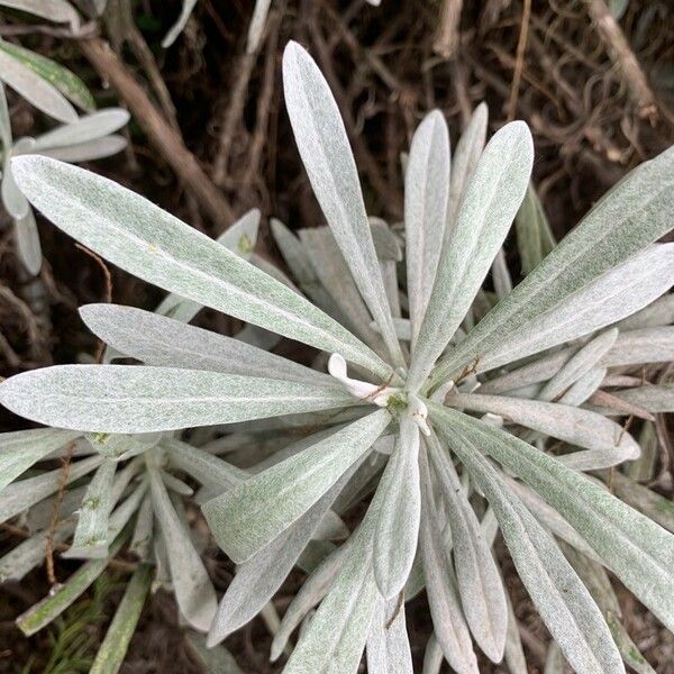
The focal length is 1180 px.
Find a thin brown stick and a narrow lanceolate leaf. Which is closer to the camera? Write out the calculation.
Thin brown stick: pixel (160, 130), depth ≈ 33.4 cm
Narrow lanceolate leaf: pixel (178, 257), depth ≈ 23.5 cm
Compare the depths: 23.5 < 33.4
Closer to the camera: narrow lanceolate leaf
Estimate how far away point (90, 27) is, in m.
0.32
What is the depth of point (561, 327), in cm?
25.5
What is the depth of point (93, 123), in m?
0.31
